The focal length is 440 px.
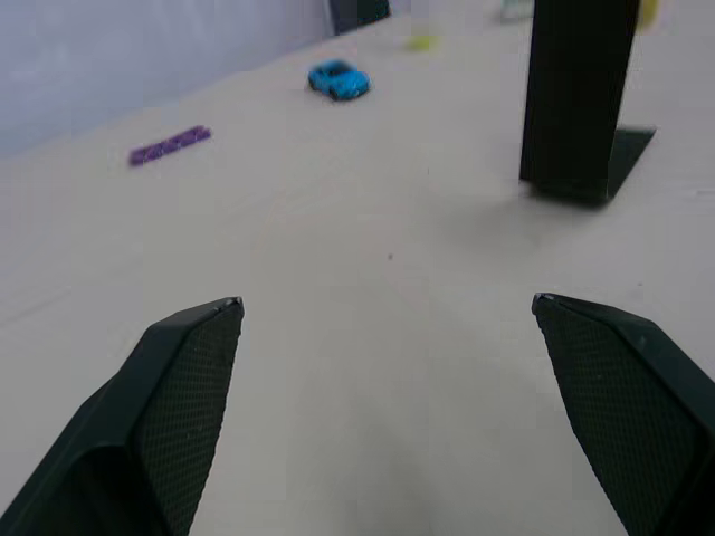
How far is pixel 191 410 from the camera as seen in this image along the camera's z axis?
0.234 ft

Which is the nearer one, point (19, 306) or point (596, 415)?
point (596, 415)

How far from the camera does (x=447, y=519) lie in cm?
13.6

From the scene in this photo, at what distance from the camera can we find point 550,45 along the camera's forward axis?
8.95 inches

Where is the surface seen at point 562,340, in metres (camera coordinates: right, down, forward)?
(0.043, 0.015, 0.091)

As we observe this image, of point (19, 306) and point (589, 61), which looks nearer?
point (589, 61)

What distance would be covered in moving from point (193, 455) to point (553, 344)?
2.94 inches

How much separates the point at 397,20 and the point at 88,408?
71.1 cm

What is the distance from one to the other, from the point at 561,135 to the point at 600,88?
1.23 inches

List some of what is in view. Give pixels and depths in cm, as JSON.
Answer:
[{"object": "stand", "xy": [571, 94], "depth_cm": 23.7}]

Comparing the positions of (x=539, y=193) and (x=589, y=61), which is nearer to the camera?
(x=589, y=61)

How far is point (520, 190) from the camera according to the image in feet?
0.930

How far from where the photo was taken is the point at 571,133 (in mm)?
248

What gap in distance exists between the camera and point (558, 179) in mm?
268

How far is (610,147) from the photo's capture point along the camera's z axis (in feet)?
0.797

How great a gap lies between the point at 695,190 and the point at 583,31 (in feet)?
0.377

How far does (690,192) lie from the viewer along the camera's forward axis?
0.817 ft

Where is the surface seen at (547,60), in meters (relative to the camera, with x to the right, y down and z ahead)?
(0.103, -0.109, 0.232)
